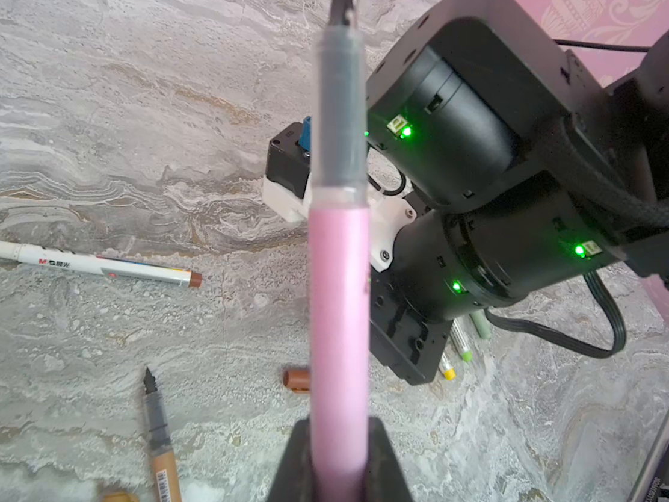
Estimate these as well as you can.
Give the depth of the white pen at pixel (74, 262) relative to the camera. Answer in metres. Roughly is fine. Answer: 0.24
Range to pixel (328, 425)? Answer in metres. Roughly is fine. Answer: 0.08
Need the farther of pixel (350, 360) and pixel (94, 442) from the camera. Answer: pixel (94, 442)
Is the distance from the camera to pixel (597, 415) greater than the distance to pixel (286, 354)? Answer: yes
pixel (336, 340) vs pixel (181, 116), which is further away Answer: pixel (181, 116)
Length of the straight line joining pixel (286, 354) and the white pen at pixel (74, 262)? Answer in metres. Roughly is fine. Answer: 0.14
